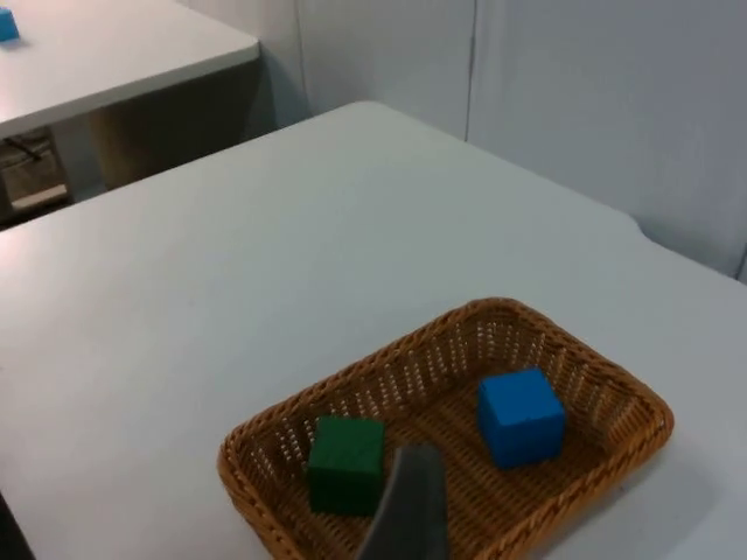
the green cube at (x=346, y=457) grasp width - 5.0 centimetres.
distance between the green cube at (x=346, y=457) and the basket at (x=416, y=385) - 12.2 centimetres.
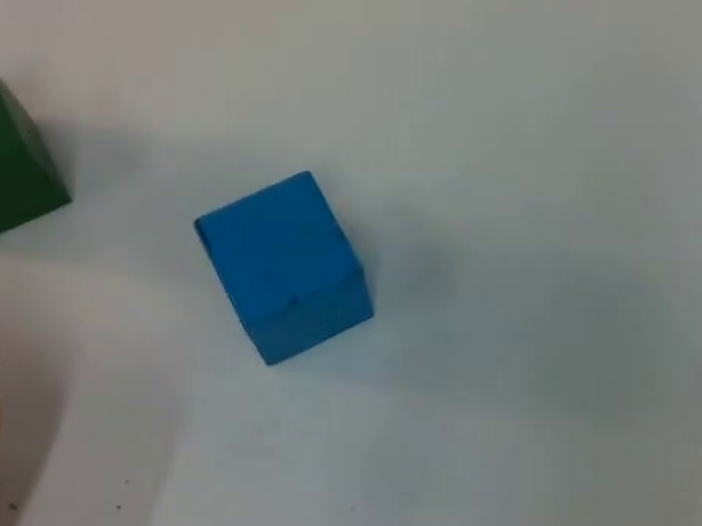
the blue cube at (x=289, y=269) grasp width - 4.7 centimetres.
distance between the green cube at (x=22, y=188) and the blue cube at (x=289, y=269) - 12.4 centimetres.
